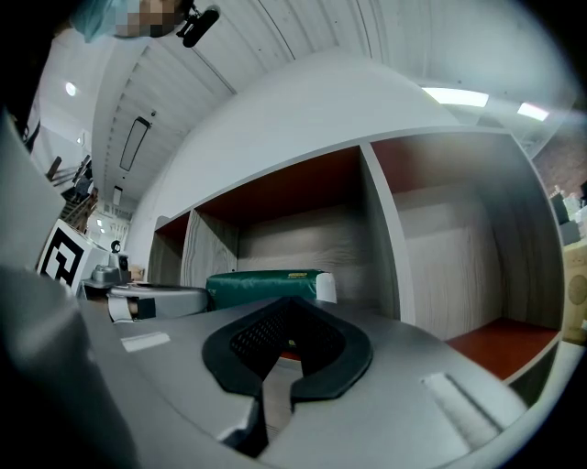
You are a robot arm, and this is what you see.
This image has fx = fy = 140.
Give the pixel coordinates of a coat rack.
No coat rack in view, so I can't say.
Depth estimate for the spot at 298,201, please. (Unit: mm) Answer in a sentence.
The spot at 298,201 sits about 244 mm away.
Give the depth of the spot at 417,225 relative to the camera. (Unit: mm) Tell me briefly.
Roughly 184 mm from the viewpoint.
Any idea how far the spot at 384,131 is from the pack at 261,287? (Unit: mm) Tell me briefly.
Around 409 mm.
